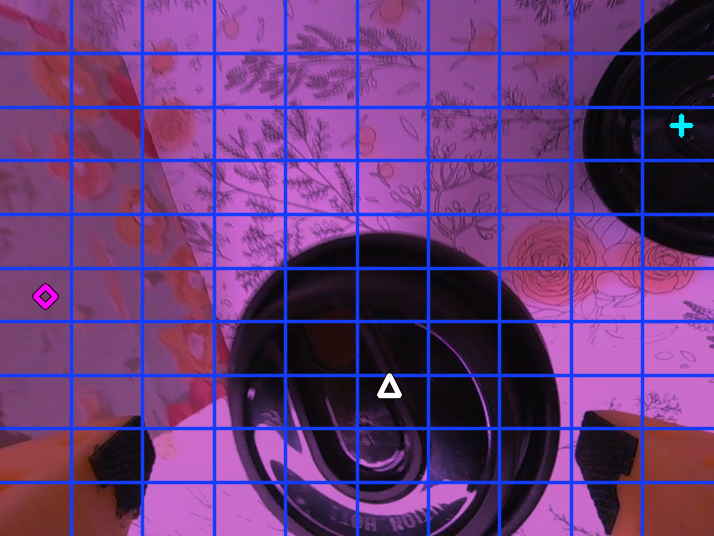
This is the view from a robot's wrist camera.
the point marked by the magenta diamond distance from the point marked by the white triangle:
14.5 cm.
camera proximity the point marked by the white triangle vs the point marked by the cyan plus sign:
The point marked by the white triangle.
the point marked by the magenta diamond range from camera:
16.7 cm.
